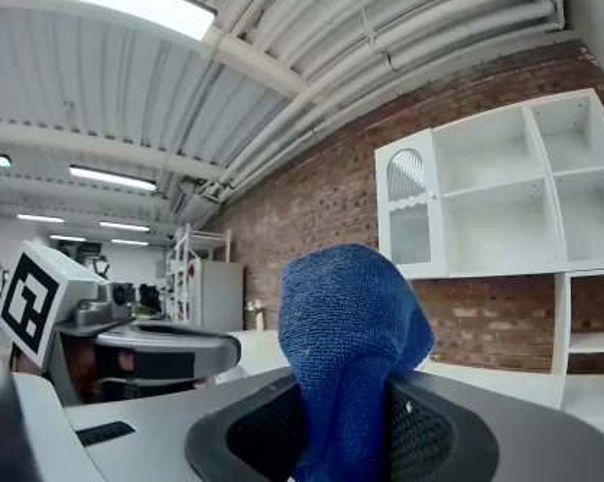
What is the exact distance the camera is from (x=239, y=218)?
10.366 feet

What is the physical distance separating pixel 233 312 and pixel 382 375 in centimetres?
266.4

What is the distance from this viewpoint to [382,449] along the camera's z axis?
6.7 centimetres

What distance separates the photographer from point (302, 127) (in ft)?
5.675

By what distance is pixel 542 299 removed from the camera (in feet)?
1.818

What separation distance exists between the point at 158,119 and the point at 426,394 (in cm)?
300.4

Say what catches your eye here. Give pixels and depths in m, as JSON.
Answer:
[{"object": "blue cloth", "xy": [347, 341], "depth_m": 0.080}]

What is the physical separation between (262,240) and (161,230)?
3.526 meters

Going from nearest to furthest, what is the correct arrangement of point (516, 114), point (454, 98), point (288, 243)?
1. point (516, 114)
2. point (454, 98)
3. point (288, 243)

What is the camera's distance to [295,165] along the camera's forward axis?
2189 millimetres

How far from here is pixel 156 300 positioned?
16.443ft

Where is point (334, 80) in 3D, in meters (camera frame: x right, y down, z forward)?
(0.168, -1.033, 1.232)

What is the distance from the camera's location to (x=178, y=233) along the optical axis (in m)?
3.602

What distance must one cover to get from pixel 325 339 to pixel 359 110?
180.9cm

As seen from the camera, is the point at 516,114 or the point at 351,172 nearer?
the point at 516,114

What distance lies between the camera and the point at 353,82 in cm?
127.1

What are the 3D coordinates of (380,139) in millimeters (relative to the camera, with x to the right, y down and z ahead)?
(522, -719, 1388)

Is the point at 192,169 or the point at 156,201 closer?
the point at 192,169
